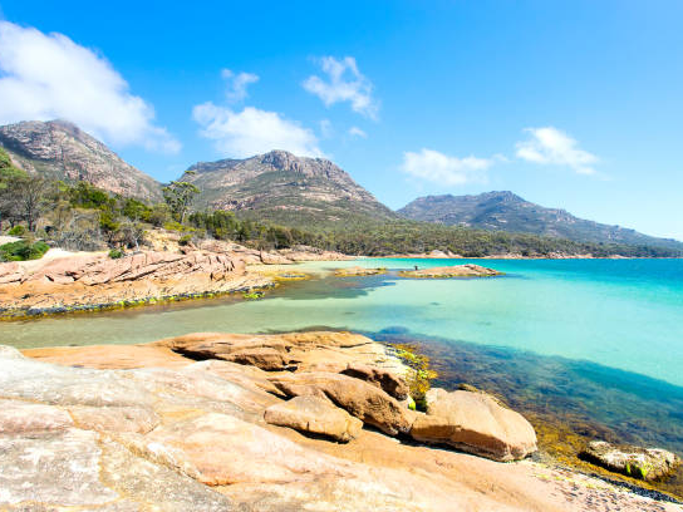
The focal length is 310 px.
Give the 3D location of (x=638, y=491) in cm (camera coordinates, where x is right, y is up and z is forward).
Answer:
(573, -455, 577)

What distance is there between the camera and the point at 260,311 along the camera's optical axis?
72.1 ft

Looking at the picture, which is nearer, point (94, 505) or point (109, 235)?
point (94, 505)

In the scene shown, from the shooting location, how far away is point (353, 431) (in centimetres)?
559

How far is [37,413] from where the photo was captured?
3.36 m

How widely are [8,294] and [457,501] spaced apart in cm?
3057

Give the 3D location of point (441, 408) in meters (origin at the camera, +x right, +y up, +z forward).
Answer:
(2.21, -3.38, 6.72)

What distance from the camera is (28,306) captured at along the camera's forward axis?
21000 mm

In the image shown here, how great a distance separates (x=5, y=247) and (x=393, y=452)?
35123 mm

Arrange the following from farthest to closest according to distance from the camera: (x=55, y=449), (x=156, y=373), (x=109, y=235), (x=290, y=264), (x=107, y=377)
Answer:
(x=290, y=264) > (x=109, y=235) > (x=156, y=373) > (x=107, y=377) > (x=55, y=449)

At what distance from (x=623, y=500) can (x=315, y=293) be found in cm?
2655

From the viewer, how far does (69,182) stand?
267 ft

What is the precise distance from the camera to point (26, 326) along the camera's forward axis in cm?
1761

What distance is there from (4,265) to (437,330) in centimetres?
3150

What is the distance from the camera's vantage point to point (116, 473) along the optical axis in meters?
2.69

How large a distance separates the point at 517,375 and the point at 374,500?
10.2m

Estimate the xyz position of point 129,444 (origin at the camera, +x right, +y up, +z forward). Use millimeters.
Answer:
(-2216, -1987, 3257)

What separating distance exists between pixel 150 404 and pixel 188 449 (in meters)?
1.43

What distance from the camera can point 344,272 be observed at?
51340 mm

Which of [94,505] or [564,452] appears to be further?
[564,452]

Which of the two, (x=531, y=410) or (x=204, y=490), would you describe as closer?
(x=204, y=490)

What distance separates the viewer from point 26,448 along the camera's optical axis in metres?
2.75

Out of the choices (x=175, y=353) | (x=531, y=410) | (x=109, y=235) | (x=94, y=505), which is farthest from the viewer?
(x=109, y=235)
